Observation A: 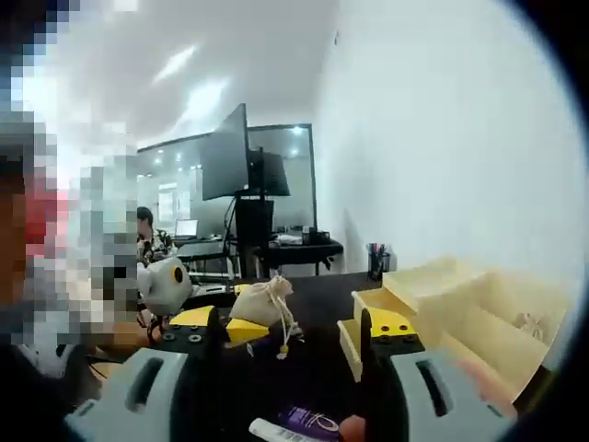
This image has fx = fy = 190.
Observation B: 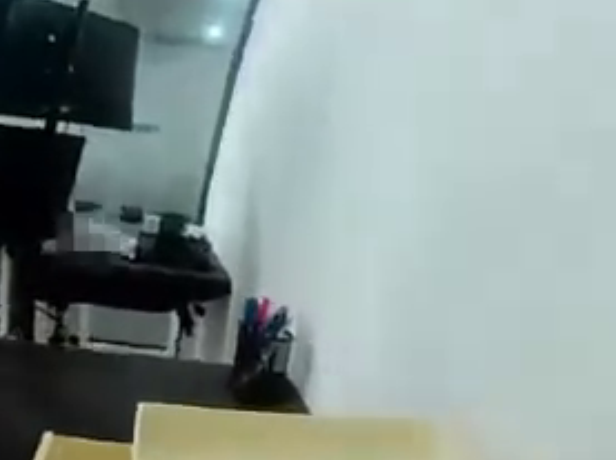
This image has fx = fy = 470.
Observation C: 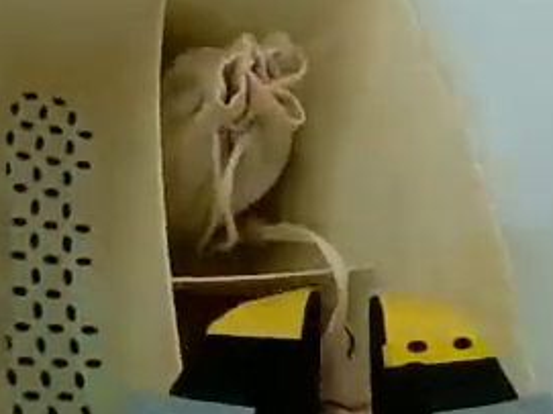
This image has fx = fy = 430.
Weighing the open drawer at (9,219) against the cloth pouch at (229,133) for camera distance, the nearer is the cloth pouch.
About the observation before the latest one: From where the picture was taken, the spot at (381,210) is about 553 mm away.
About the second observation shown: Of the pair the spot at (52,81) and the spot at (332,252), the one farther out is the spot at (52,81).
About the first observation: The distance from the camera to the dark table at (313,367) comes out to 272 mm.
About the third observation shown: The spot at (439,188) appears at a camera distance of 122 mm.
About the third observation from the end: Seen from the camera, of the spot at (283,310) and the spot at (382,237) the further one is the spot at (382,237).
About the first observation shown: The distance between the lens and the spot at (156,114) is 2030 mm.
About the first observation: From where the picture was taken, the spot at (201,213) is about 2777 mm away.
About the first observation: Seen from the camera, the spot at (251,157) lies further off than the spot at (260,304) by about 1046 mm.
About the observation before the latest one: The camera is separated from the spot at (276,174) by 1124 mm.
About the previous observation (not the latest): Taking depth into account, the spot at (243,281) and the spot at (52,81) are 758 mm apart.
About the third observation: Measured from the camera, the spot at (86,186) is 194 mm away.
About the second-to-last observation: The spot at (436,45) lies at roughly 495 mm from the camera.
